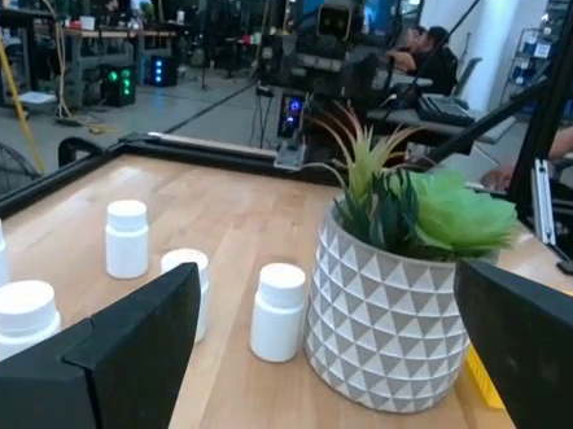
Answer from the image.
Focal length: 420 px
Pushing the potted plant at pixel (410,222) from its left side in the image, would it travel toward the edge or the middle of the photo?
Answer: the edge
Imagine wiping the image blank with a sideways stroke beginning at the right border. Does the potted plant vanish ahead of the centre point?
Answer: yes
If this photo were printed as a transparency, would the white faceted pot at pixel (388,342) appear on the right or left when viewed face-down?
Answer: left
